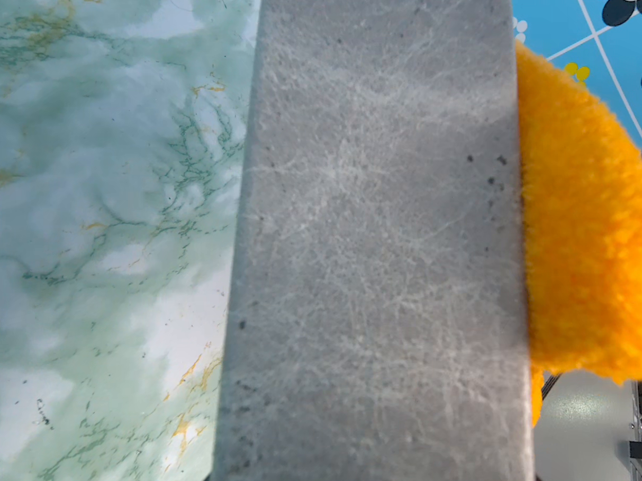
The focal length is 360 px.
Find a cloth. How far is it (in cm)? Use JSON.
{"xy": [599, 236], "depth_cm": 6.4}
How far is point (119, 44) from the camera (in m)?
0.233
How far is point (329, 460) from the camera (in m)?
0.070
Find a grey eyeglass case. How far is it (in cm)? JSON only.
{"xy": [374, 278], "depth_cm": 7.5}
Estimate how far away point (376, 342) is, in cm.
7.3
